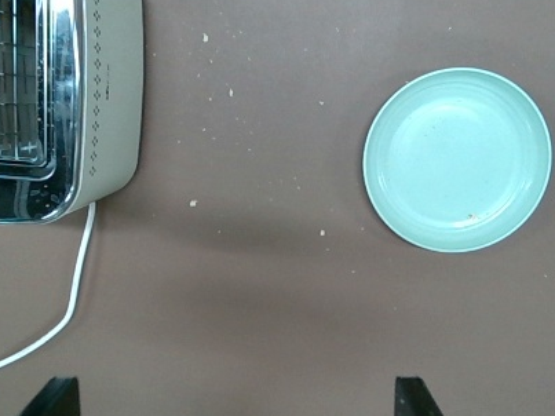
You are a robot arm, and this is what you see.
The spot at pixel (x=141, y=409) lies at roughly 668 mm from the camera.
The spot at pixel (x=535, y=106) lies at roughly 552 mm from the camera.
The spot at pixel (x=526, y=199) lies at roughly 576 mm from the camera.
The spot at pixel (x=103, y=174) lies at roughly 492 mm from the camera.
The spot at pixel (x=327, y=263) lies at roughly 617 mm from the camera.
